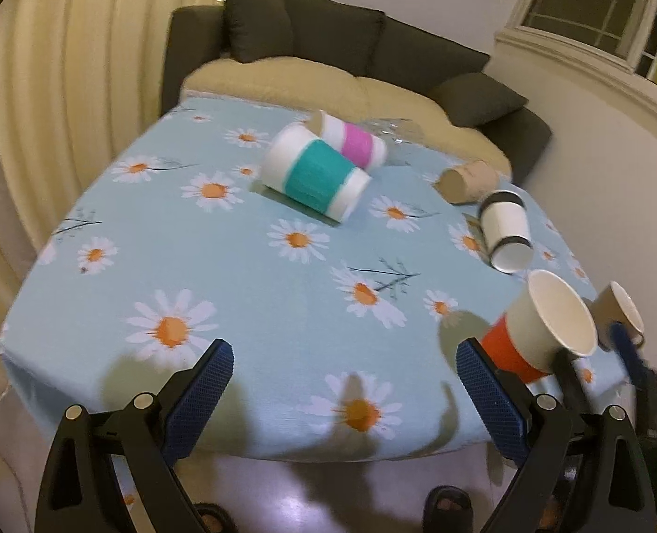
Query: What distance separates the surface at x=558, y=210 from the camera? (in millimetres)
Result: Maybe 738 millimetres.
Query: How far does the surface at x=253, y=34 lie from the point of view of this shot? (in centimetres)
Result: Approximately 69.4 centimetres.
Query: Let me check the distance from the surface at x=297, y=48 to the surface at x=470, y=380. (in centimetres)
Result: That's roughly 128.3 centimetres.
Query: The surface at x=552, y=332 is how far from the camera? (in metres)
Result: I'd estimate 0.129 metres.
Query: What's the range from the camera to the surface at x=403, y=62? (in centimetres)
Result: It's 101.3 centimetres away.
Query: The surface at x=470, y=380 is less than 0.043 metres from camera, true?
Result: No
